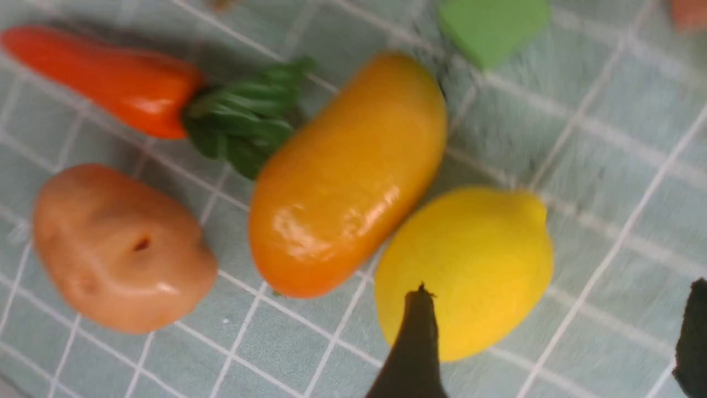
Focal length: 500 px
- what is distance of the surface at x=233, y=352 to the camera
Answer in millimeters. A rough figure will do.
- The camera is separated from the surface at x=233, y=352 by 294 millimetres.
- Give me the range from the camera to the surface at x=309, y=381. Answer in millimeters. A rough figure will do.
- The distance from the camera to the surface at x=309, y=381 comes out to 284 millimetres.
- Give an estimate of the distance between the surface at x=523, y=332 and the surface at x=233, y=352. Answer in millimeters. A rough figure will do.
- From the surface at x=523, y=332 to the surface at x=233, y=352 it is 163 millimetres.
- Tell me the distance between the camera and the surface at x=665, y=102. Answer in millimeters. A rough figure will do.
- The image puts the surface at x=665, y=102 at a depth of 238 millimetres.
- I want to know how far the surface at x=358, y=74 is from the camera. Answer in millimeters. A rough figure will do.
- Relative to the camera, the surface at x=358, y=74 sits at a depth of 236 millimetres.
